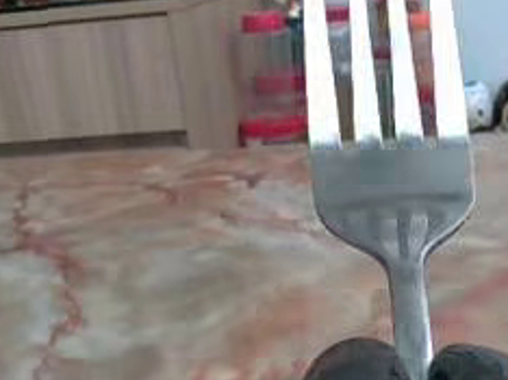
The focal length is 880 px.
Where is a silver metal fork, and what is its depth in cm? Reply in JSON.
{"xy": [396, 194], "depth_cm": 12.5}
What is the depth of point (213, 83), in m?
0.968
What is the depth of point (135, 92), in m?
0.887
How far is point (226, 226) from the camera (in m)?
0.637
